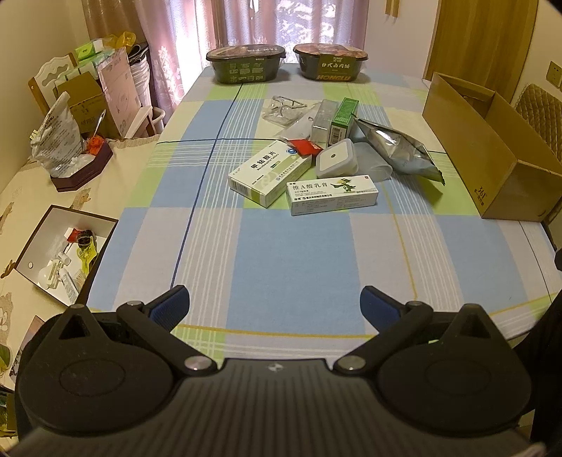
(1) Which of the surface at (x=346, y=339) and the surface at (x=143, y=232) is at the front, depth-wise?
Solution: The surface at (x=346, y=339).
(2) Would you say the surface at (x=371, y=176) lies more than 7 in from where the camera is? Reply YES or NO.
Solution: YES.
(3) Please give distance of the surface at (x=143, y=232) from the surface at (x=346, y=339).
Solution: 11.6 in.
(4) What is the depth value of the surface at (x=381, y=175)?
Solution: 15.3 in.
